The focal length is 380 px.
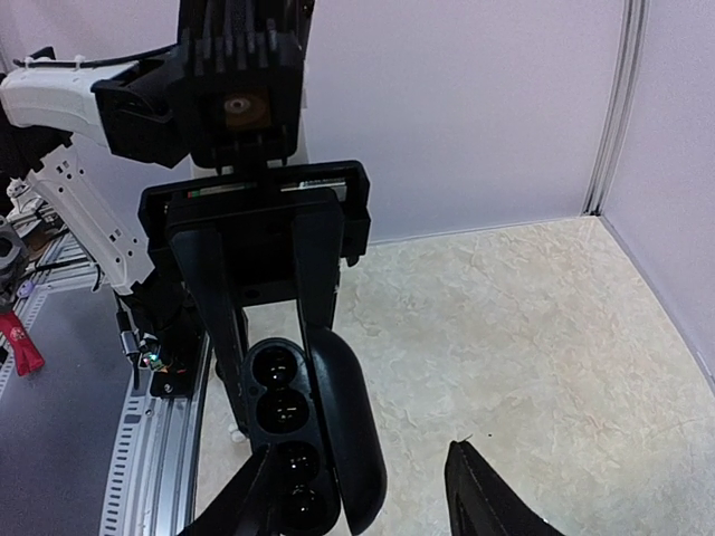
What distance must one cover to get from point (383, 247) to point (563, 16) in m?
0.482

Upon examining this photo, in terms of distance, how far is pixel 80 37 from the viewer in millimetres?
385

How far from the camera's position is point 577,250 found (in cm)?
58.3

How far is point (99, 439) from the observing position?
41.7cm

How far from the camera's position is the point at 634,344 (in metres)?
0.440

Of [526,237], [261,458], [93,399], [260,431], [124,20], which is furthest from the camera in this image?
[526,237]

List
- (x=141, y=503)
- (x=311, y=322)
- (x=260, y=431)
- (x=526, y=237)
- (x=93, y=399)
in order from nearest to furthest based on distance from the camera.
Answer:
(x=260, y=431) → (x=311, y=322) → (x=141, y=503) → (x=93, y=399) → (x=526, y=237)

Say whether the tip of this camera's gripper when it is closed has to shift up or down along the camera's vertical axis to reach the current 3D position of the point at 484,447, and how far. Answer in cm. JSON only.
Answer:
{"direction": "down", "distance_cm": 15.2}

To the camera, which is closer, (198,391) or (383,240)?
(198,391)

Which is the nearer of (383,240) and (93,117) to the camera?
(93,117)

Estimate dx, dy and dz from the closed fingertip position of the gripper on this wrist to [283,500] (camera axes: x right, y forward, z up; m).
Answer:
(-0.024, 0.004, -0.017)

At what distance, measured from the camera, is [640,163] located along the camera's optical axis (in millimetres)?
510

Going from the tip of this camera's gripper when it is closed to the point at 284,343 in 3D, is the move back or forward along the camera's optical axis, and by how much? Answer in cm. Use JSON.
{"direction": "forward", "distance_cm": 2.8}

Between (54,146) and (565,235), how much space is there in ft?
2.525

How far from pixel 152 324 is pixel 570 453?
535 millimetres

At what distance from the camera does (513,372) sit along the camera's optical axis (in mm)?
445

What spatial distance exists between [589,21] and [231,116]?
2.022 ft

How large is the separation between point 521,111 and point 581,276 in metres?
0.284

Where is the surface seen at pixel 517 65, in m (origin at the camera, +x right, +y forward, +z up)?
(0.240, 0.489, 0.305)

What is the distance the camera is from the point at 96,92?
193 millimetres

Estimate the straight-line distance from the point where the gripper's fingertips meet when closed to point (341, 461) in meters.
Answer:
0.006

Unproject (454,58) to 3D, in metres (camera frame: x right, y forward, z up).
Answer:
(0.136, 0.482, 0.299)

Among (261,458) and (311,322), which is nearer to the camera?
(261,458)

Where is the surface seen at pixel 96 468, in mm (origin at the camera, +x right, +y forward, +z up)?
(-359, 384, -276)

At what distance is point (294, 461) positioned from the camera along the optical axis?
0.338 ft

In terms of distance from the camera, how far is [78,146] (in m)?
0.506

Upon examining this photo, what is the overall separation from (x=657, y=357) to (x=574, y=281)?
0.593 feet
